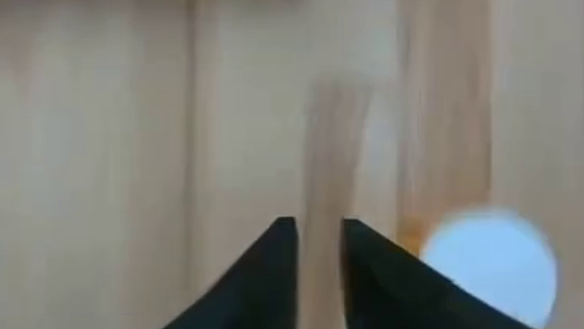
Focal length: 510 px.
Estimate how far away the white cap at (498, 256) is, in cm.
17.0
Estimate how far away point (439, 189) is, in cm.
23.6
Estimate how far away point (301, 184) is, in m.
0.240
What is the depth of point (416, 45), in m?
0.241
